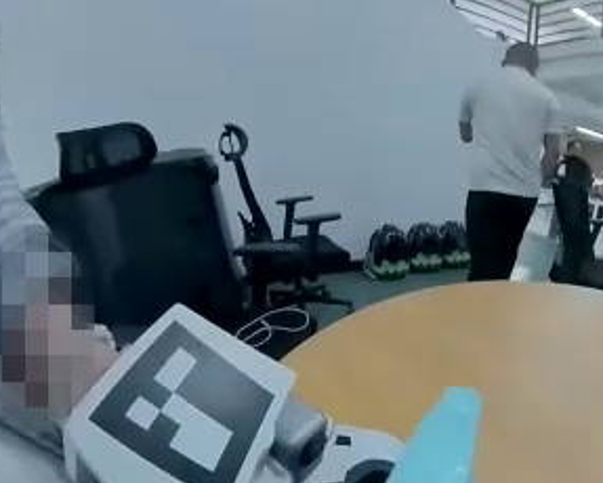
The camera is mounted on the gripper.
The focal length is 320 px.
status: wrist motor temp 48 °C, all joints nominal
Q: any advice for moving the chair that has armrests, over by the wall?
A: Roll it slowly on its base and keep it clear of the white cable and people nearby.
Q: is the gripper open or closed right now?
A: I can't tell for sure, since the jaws aren't clearly visible in this view.
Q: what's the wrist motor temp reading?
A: 48 °C
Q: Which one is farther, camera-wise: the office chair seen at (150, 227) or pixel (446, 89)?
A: pixel (446, 89)
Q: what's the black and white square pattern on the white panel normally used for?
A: It's a fiducial marker, normally used so a camera can track position and orientation.
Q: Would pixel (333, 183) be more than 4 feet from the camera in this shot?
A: yes
